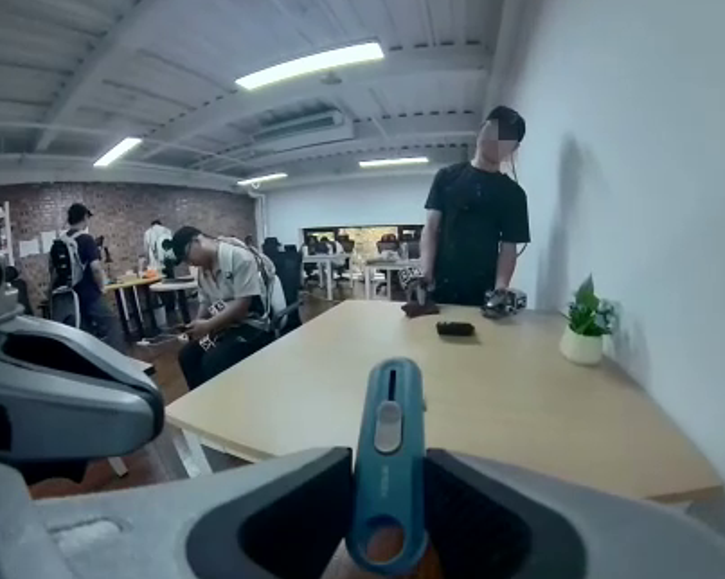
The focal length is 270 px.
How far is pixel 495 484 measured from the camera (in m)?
0.07

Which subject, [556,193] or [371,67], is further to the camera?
[371,67]

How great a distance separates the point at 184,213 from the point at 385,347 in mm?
5275

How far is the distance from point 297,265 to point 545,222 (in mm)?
1558

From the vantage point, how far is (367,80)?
231.0cm

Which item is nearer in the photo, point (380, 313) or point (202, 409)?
point (202, 409)

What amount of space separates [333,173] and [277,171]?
3.633 feet

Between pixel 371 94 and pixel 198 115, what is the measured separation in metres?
2.18

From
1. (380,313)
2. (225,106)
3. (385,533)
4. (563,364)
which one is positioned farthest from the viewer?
(225,106)

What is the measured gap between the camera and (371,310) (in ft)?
3.80

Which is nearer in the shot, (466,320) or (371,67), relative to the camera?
(466,320)

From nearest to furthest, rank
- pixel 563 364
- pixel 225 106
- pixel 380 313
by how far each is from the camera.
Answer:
pixel 563 364, pixel 380 313, pixel 225 106

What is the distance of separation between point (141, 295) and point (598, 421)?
454.8cm

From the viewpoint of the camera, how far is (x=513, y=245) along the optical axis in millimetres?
1130

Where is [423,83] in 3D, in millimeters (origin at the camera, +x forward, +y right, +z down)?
(2763, 659, -2433)

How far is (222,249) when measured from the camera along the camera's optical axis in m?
1.42

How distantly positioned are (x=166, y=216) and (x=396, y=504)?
5.61 m

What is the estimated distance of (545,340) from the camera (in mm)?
718

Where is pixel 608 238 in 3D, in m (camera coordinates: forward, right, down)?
(0.617, 0.719, -0.169)

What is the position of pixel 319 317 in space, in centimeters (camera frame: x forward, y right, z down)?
(106.9, -17.2, 10.9)

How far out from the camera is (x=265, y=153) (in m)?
4.33

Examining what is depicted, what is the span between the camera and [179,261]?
1.38 meters

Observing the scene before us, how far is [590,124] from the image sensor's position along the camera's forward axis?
672 mm
